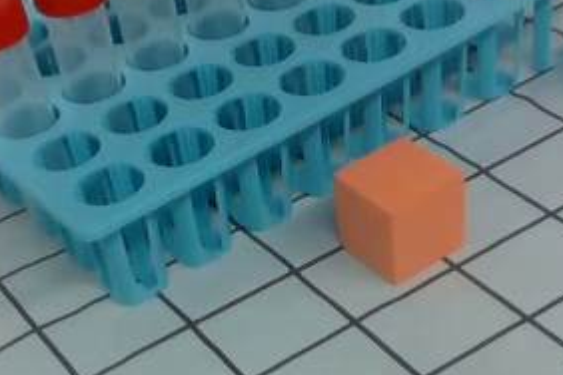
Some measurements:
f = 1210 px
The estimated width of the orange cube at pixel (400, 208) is fifty-four millimetres.
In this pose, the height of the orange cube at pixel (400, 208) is thirty-five millimetres.
